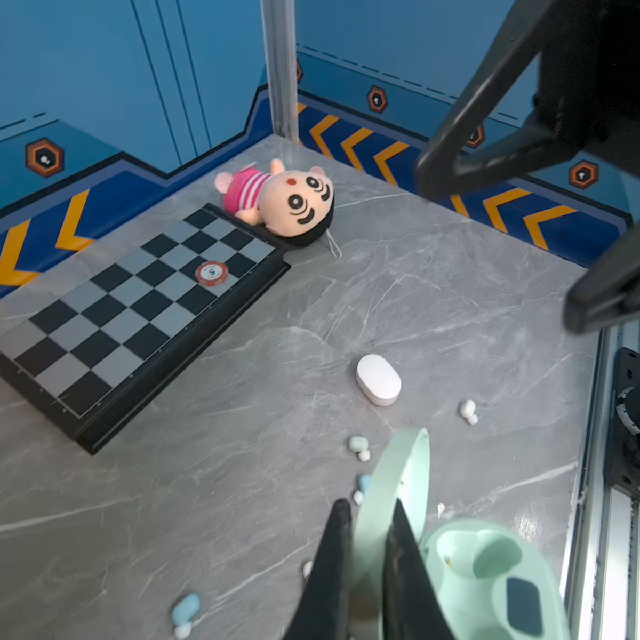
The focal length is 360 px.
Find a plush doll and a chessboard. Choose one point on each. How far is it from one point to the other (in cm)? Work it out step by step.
Plush doll: at (286, 201), depth ≈ 51.0 cm
Chessboard: at (90, 358), depth ≈ 38.1 cm
Gap across the image ≈ 26.3 cm
Depth gap = 51.0 - 38.1 = 12.9 cm
Straight-line distance = sqrt(gap across the image^2 + depth gap^2) = sqrt(26.3^2 + 12.9^2) = 29.3 cm
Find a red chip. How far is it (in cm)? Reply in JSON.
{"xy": [211, 274], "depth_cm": 46.5}
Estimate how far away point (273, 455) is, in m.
0.378
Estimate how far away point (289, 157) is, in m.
0.735
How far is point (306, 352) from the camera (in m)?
0.459
